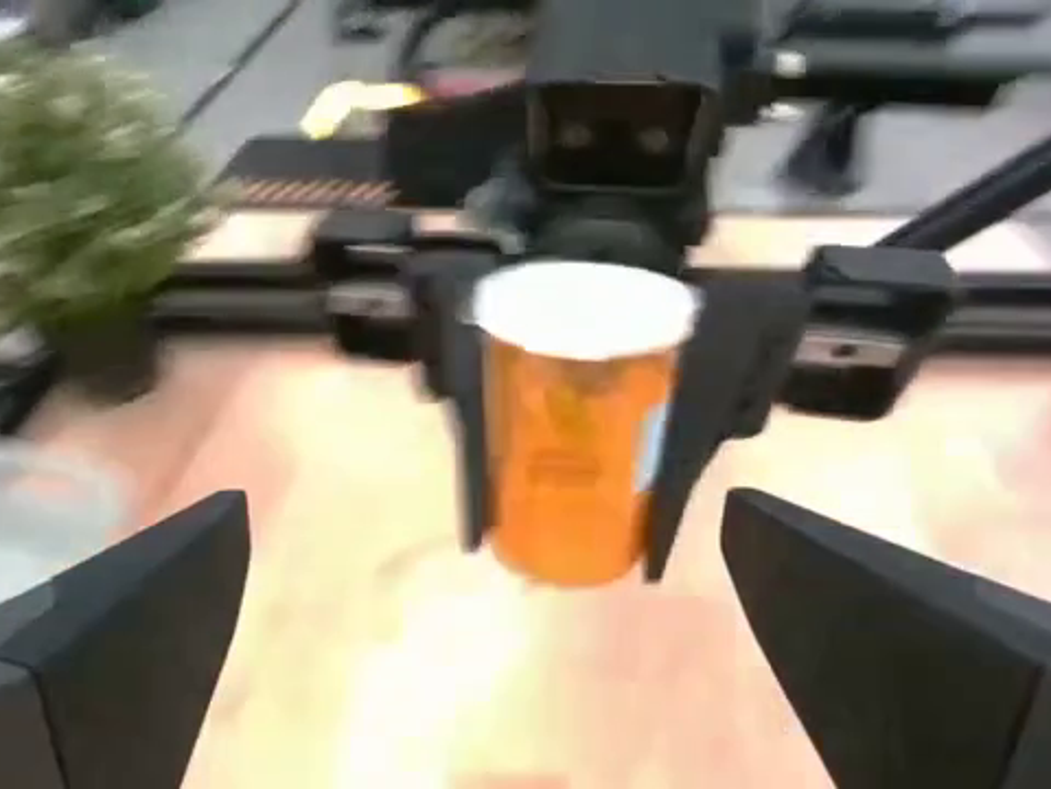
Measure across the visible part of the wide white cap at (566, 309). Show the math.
Physical span ≈ 4.3 cm
Edges: (474, 302), (695, 319)
Span in pixels = sqrt((695 - 474)^2 + (319 - 302)^2) = 222 px
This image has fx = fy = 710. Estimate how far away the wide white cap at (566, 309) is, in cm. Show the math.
Distance from the camera = focal length * physical span / span in pixels = 710 * 4.3 / 222 = 13.8 cm
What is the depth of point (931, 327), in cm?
18.6
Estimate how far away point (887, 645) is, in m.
0.07
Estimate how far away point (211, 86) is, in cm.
316.2
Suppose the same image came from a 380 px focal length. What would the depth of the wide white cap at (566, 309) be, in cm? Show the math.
Distance from the camera = focal length * physical span / span in pixels = 380 * 4.3 / 222 = 7.4 cm
